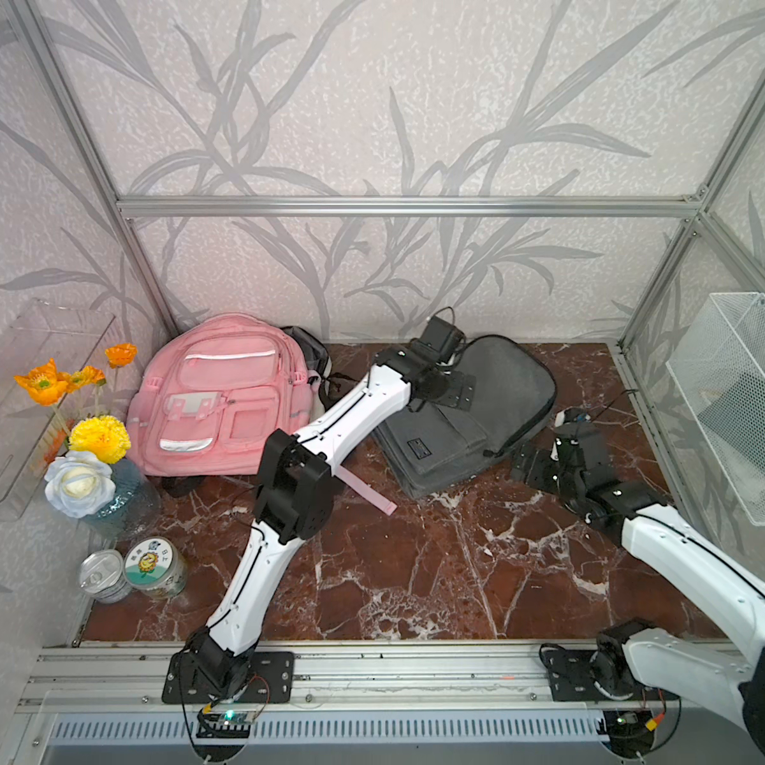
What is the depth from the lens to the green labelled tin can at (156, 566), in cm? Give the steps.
Physical span ≈ 10.0 cm
Edges: (156, 535), (156, 597)
Span in pixels = 597 - 535 = 62 px
Focal length ≈ 470 px
Depth = focal length × physical span / span in pixels = 470 × 10.0 / 62 = 75.8 cm
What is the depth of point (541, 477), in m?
0.770
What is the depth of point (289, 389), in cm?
104.0
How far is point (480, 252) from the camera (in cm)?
108.3
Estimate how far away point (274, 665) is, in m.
0.757
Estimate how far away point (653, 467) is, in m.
1.005
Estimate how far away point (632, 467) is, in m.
0.999
